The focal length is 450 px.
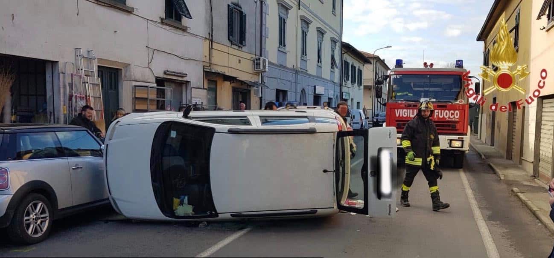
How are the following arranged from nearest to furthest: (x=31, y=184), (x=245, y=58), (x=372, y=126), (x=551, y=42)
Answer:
1. (x=31, y=184)
2. (x=551, y=42)
3. (x=245, y=58)
4. (x=372, y=126)

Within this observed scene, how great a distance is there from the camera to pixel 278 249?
2.03m

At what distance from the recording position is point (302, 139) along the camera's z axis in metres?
5.67

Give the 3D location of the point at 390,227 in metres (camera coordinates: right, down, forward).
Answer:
(1.62, 1.41, 6.36)

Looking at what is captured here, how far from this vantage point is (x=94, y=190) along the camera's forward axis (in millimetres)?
6438

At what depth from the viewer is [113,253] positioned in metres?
4.84

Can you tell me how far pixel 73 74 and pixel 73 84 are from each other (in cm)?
24

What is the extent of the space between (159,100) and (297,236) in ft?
28.6

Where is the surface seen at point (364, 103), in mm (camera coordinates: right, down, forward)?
(11564, -3348, 58969)

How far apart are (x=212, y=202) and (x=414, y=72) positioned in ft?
28.4

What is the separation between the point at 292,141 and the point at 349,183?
1078 mm

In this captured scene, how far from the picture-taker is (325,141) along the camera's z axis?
573 centimetres

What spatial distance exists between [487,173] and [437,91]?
2.78 meters

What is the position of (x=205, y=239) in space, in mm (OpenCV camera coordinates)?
(-877, 1372, 5520)

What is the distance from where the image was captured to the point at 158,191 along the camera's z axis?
5773mm

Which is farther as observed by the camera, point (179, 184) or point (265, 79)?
point (265, 79)

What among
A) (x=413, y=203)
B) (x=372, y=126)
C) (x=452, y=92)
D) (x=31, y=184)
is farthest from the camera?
(x=372, y=126)

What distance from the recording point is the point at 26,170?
529 cm

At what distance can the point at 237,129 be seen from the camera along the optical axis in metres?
5.58

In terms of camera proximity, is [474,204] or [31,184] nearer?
[31,184]

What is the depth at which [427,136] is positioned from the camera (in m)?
7.68

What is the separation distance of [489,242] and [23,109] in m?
9.26

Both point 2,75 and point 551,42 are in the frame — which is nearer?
point 2,75
